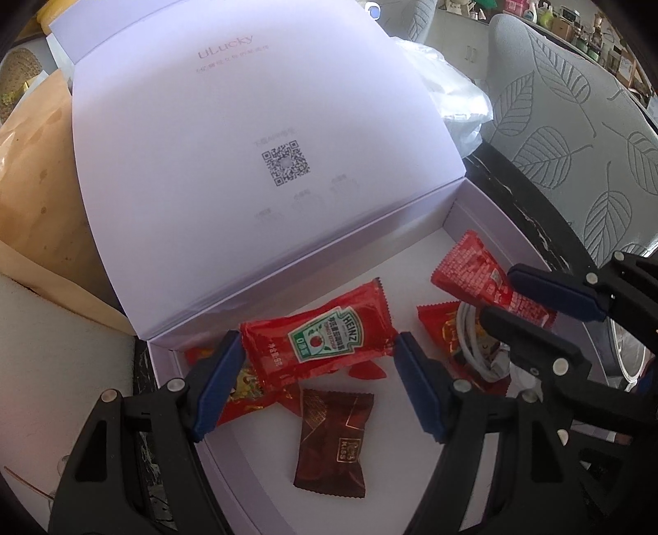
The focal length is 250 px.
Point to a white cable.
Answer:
[473,342]

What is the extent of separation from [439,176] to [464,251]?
0.178 ft

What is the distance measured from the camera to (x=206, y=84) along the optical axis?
0.101m

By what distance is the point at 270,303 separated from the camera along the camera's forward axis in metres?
0.143

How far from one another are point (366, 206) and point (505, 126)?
1.208 feet

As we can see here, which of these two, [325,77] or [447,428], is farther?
[325,77]

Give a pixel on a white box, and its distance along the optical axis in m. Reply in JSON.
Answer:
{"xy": [473, 214], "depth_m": 0.151}

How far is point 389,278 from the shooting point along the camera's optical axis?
173 millimetres

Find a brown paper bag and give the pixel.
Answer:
(37, 185)

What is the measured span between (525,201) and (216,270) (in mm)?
299

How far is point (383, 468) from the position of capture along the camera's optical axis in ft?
0.374

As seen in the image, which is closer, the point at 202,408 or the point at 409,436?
the point at 202,408

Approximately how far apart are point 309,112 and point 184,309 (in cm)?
11.9

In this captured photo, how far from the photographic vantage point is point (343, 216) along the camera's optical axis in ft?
0.409

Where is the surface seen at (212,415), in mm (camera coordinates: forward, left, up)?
(69, 37, -51)

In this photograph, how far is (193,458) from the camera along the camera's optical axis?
0.043 m

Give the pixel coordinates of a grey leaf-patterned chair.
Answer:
[576, 124]

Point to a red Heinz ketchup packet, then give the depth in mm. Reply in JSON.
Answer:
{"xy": [288, 358], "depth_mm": 109}

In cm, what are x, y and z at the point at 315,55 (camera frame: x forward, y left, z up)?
(11.2, 0.3, 12.4)

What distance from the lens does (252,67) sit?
10.5 cm

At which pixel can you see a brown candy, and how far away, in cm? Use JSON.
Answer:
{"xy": [333, 440], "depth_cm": 11.7}

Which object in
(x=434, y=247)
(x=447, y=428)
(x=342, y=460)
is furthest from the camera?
(x=434, y=247)

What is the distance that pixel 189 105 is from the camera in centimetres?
10.1
